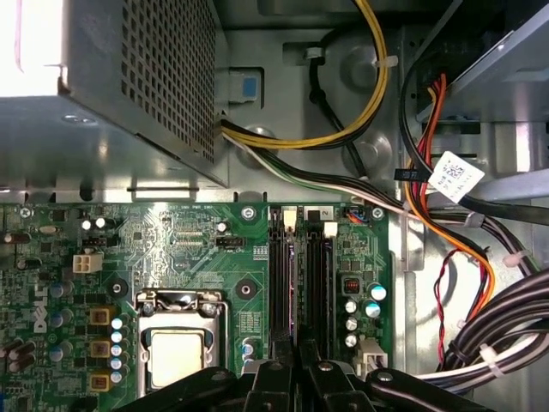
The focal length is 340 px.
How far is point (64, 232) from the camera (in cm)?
19.9
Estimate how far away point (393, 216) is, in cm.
19.7
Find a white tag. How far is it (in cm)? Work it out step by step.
Location: (455, 176)
Endpoints: (435, 165), (471, 189)
Size in the image = √((471 - 435)² + (189 - 165)²) = 43 px
Physical size ≈ 1.3 cm
Depth = focal length · physical size / size in the image = 340 · 1.3 / 43 = 10.3 cm
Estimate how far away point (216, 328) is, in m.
0.187
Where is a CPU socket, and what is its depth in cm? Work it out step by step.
Location: (182, 324)
Endpoints: (138, 343), (227, 340)
Size in the image = √((227 - 138)² + (343 - 340)²) = 89 px
Physical size ≈ 4.9 cm
Depth = focal length · physical size / size in the image = 340 · 4.9 / 89 = 18.7 cm
